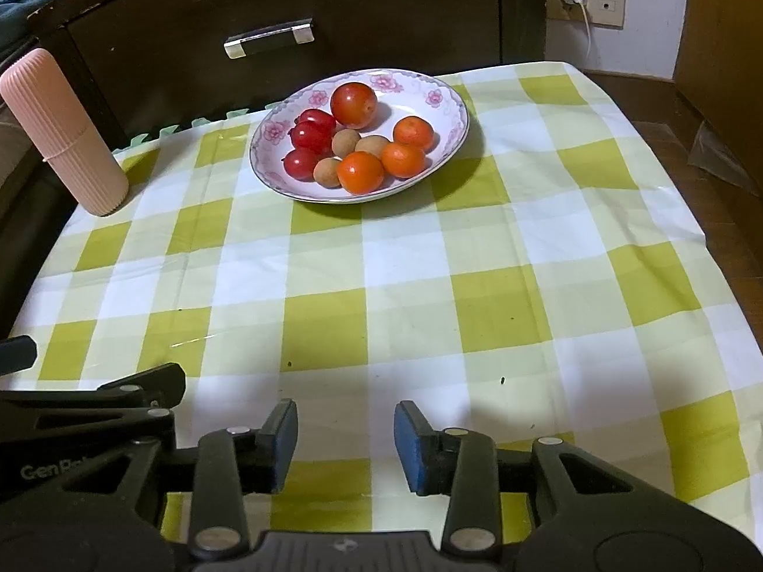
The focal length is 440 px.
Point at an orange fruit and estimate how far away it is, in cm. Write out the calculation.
Pixel: (361, 174)
Edges: (337, 172), (384, 172)
Apparent span = 384 - 337 = 47 px
Actual span: about 3.4 cm
Depth = focal length * actual span / apparent span = 440 * 3.4 / 47 = 31.8 cm
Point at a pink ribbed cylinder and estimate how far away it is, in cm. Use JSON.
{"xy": [35, 88], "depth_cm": 26.1}
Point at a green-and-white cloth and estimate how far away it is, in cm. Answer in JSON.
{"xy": [545, 287], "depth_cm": 25.6}
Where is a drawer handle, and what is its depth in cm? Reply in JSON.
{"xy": [297, 32], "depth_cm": 34.9}
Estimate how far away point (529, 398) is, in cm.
22.3
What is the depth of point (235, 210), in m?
0.36
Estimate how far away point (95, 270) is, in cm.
35.5
